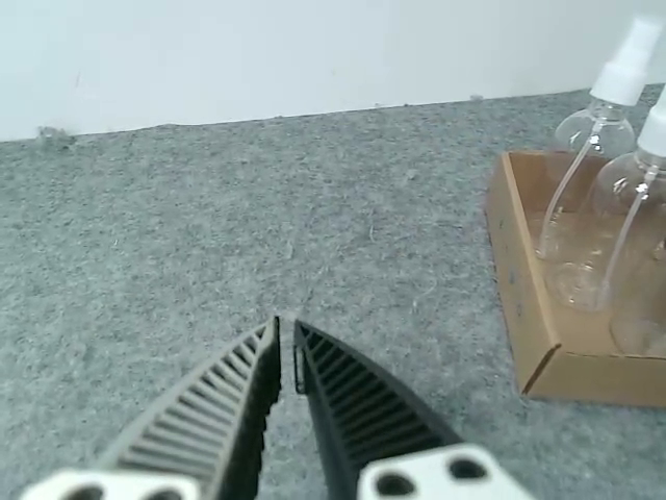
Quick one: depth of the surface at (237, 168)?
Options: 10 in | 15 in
15 in
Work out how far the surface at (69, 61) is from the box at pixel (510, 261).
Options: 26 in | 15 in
15 in
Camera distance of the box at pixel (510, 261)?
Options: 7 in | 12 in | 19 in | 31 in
12 in
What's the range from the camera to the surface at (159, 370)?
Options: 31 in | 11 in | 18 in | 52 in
11 in
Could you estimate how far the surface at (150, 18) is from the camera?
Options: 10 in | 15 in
15 in
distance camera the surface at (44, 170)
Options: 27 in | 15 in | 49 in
15 in
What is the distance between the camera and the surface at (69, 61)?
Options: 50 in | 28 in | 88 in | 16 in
16 in
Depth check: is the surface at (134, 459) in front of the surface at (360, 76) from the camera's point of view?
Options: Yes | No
Yes
